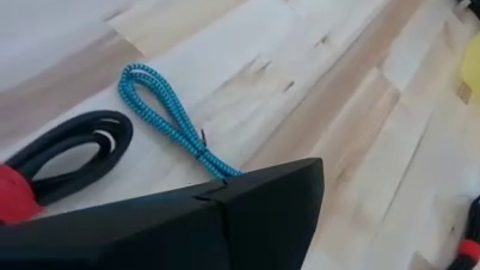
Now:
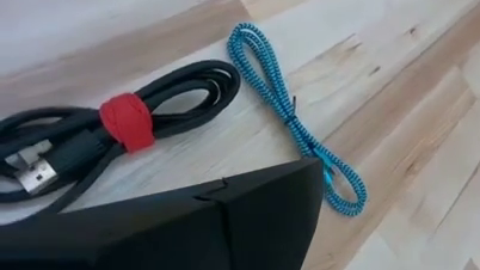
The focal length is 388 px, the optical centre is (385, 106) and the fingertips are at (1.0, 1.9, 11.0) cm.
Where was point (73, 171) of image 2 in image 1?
out of view
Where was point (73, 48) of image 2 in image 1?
out of view
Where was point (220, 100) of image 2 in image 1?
[115, 150]
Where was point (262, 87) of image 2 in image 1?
[164, 127]
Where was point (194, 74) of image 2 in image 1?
[76, 129]
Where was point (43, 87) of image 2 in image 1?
out of view
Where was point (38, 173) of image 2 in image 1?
out of view
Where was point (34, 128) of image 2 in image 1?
out of view
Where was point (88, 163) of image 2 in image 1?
out of view
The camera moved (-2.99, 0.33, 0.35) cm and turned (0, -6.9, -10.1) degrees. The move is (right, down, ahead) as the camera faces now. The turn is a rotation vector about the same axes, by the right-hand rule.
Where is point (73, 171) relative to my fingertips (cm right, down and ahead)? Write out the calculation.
Match in image 1: out of view, so can't triangulate
Depth by eye ≈ 18.6 cm
Right of the camera ≈ -15.2 cm
Down from the camera ≈ 3.2 cm
Offset = (right, down, depth) − fingertips = (-15.2, 3.2, 18.6) − (1.0, 1.9, 11.0) = (-16.2, 1.3, 7.6) cm
Would closing now pinch that exact spot? no
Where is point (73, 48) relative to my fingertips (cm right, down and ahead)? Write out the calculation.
Match in image 1: out of view, so can't triangulate
Depth by eye ≈ 21.2 cm
Right of the camera ≈ -17.3 cm
Down from the camera ≈ -3.2 cm
Offset = (right, down, depth) − fingertips = (-17.3, -3.2, 21.2) − (1.0, 1.9, 11.0) = (-18.3, -5.1, 10.2) cm
Would closing now pinch that exact spot? no
